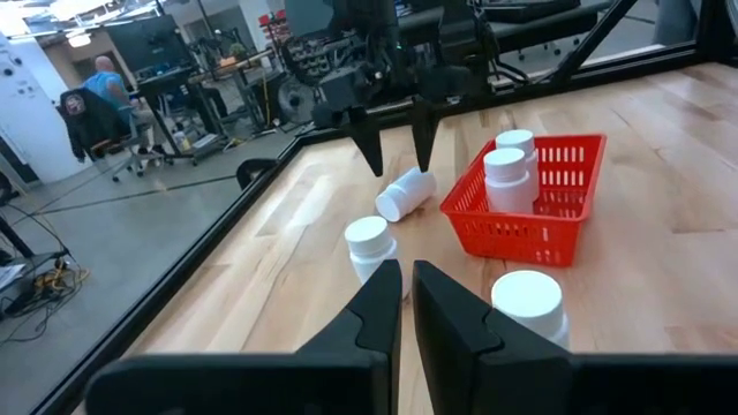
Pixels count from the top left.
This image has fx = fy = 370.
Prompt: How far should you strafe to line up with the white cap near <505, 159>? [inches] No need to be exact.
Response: About 4 inches right, I think.

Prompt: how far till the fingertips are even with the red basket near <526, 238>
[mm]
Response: 181 millimetres forward.

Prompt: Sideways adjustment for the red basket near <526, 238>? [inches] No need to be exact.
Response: Something like 4 inches right.

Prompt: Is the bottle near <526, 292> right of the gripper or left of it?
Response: I'm going with right.

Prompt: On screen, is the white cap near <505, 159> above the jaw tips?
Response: Yes.

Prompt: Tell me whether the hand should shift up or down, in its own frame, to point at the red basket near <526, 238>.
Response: Move down.

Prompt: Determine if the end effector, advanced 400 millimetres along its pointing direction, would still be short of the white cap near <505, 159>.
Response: No

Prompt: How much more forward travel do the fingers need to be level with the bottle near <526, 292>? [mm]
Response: Still 72 millimetres.

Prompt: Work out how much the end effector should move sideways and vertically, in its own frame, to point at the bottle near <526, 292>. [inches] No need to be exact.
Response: Shift 3 inches right and 2 inches down.

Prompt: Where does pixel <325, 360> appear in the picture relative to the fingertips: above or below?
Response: Pixel <325, 360> appears below the fingertips in the picture.

